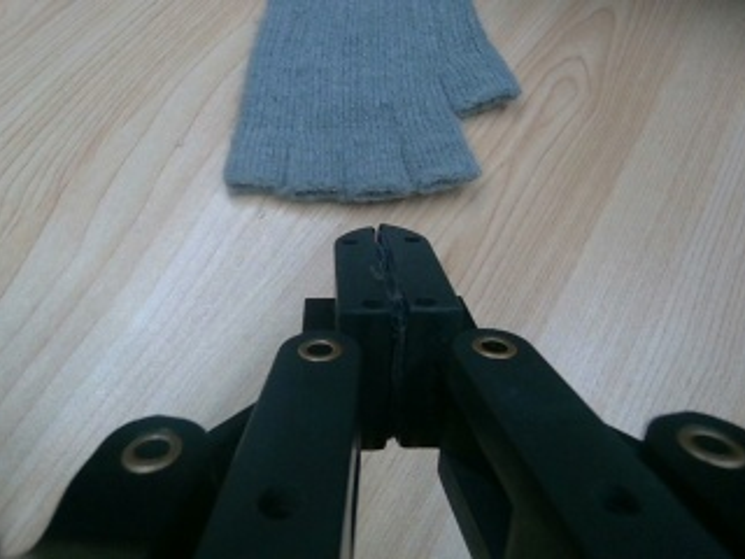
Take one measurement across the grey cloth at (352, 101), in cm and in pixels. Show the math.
True size ≈ 10.6 cm
Opposite edges: (243, 101), (504, 101)
Size in pixels = 504 - 243 = 261 px
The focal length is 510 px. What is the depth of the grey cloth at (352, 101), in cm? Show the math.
Depth = focal length × true size / size in pixels = 510 × 10.6 / 261 = 20.7 cm
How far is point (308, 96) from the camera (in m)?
0.20
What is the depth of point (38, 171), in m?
0.19
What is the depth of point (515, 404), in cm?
6.5
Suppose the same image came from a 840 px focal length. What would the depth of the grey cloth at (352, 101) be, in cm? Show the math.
Depth = focal length × true size / size in pixels = 840 × 10.6 / 261 = 34.1 cm
